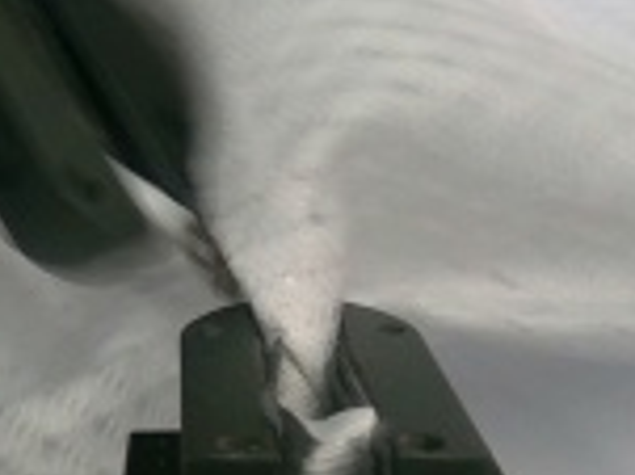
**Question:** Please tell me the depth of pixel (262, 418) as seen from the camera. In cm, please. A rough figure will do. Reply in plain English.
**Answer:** In this image, the depth of pixel (262, 418) is roughly 8 cm.

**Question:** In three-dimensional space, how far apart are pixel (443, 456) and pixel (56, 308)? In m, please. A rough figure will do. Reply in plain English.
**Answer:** The distance from pixel (443, 456) to pixel (56, 308) is 0.12 m.

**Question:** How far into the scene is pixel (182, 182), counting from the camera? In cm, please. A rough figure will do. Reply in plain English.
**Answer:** In this image, the depth of pixel (182, 182) is roughly 13 cm.

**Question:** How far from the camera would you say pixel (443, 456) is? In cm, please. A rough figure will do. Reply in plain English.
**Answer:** From where the picture was taken, pixel (443, 456) is about 8 cm away.

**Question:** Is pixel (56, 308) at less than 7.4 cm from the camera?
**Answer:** no

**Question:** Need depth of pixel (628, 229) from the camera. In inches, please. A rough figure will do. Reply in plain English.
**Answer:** From the lens, pixel (628, 229) is about 7 in away.

